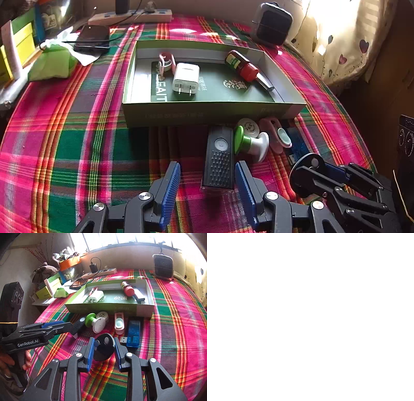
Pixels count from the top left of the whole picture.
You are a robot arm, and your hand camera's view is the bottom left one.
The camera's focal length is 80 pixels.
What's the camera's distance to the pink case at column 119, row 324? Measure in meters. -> 0.142
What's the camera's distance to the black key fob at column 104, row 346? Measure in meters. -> 0.107
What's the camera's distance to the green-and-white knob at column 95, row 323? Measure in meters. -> 0.147
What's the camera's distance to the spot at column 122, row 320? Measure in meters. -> 0.147
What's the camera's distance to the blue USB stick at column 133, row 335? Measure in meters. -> 0.129
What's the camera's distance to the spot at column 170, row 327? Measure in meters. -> 0.123
